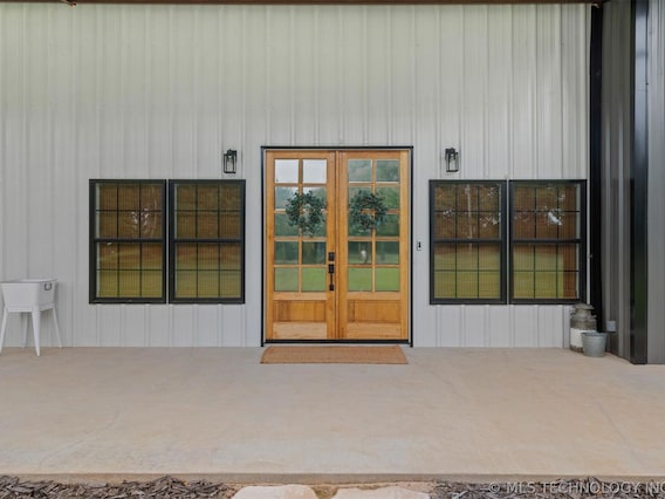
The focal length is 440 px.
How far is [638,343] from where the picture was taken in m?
4.36

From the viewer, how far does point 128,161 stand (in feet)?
17.1

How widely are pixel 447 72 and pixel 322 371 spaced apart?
366 centimetres

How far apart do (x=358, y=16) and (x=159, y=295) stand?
4.01 metres

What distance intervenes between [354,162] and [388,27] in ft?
5.29

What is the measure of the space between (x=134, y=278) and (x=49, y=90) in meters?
2.40

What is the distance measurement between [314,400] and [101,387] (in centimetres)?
184

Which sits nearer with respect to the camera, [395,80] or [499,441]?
[499,441]

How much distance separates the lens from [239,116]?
5.18m

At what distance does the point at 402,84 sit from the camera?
515cm

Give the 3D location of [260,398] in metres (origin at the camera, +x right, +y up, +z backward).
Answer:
(-0.56, -1.16, -3.45)

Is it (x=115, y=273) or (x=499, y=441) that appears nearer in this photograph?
(x=499, y=441)

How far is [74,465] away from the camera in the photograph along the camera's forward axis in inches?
95.4

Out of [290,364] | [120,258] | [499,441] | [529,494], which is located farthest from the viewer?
[120,258]

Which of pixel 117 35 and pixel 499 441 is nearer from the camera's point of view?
pixel 499 441

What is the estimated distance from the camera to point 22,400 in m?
3.43

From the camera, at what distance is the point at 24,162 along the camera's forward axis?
5.21 meters

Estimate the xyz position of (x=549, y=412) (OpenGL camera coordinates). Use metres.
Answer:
(1.54, -1.16, -3.12)

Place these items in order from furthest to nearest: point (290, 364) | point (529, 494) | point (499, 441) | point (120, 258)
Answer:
point (120, 258) > point (290, 364) > point (499, 441) > point (529, 494)

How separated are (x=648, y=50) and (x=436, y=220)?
2.65 m

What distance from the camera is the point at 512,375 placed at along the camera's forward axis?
404cm

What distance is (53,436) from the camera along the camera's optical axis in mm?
2778

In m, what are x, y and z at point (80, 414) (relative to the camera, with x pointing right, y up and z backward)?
(-1.78, -1.16, -3.15)
